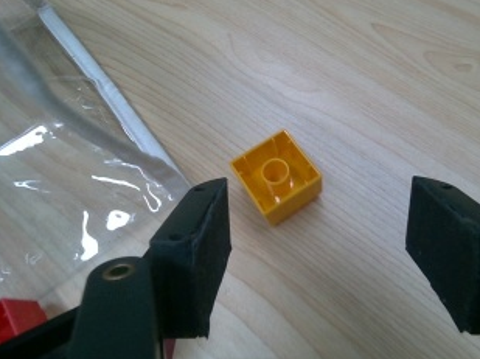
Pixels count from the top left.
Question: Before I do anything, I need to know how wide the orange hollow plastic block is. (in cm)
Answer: 3.1 cm

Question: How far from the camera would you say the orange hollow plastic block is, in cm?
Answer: 16.1 cm

